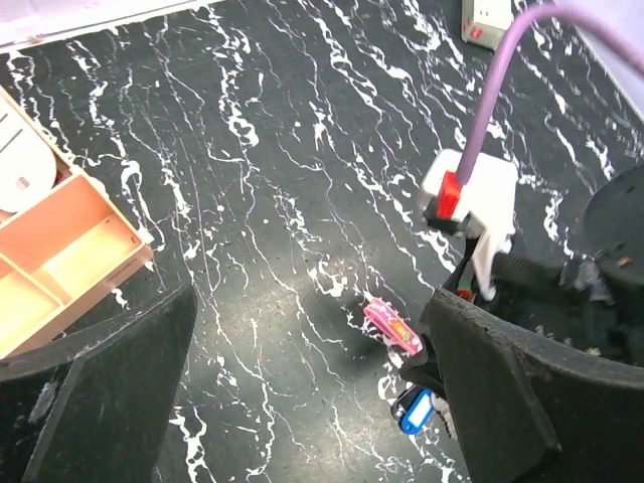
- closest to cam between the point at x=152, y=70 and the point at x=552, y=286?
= point at x=552, y=286
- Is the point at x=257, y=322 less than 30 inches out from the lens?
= yep
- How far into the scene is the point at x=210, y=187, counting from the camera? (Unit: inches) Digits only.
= 16.5
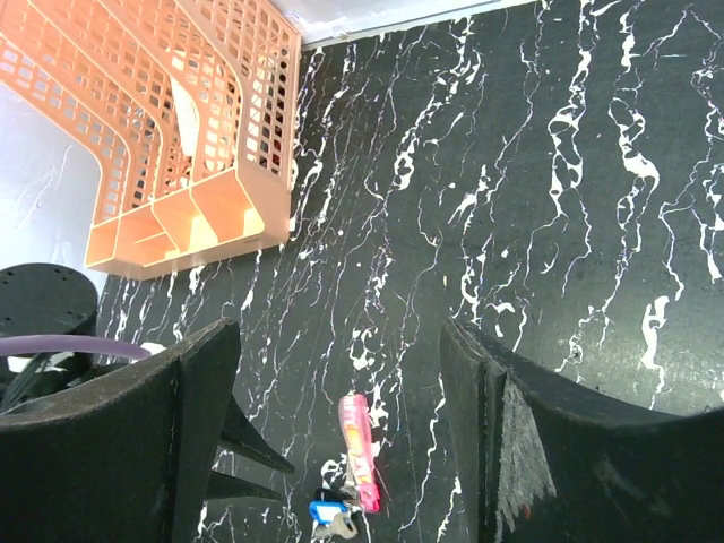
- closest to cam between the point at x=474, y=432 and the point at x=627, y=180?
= point at x=474, y=432
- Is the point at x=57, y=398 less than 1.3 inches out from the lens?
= nope
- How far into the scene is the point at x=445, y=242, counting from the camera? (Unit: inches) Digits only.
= 16.8
